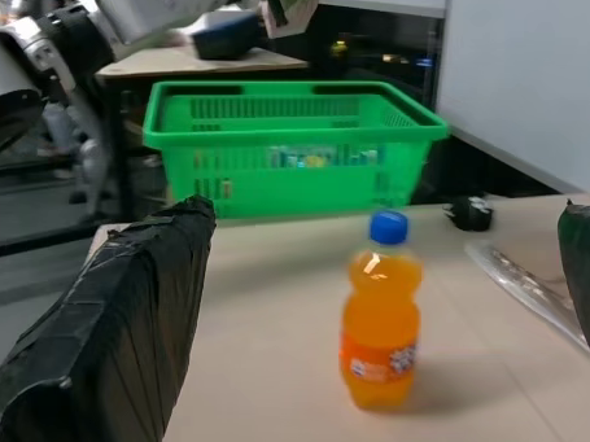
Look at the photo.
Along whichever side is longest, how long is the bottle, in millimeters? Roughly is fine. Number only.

147

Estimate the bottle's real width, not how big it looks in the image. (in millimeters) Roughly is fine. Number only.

55

